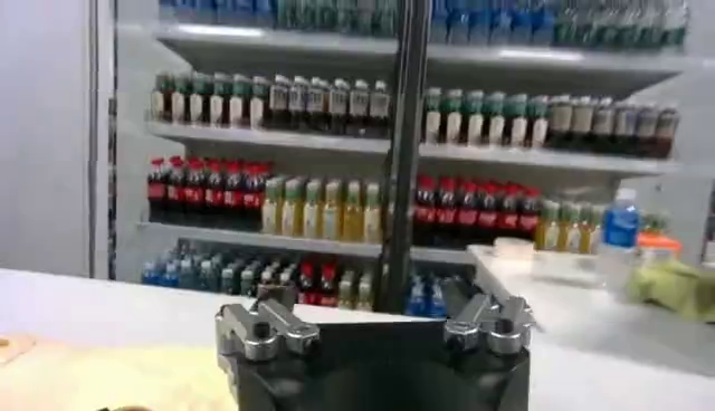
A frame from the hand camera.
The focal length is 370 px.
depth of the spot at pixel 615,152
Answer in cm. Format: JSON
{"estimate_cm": 129}

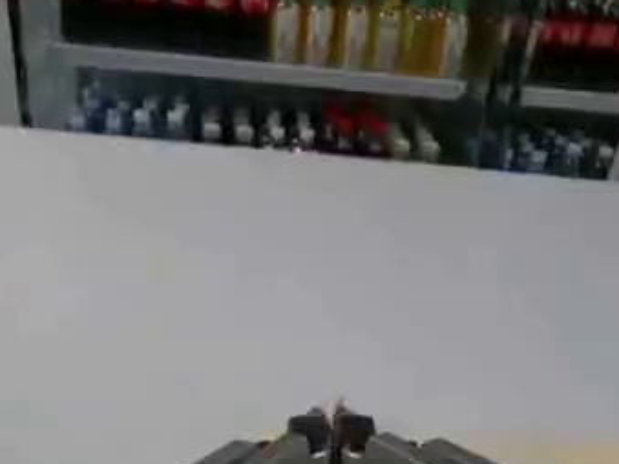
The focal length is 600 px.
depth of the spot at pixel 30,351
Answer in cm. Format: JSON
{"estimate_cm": 30}

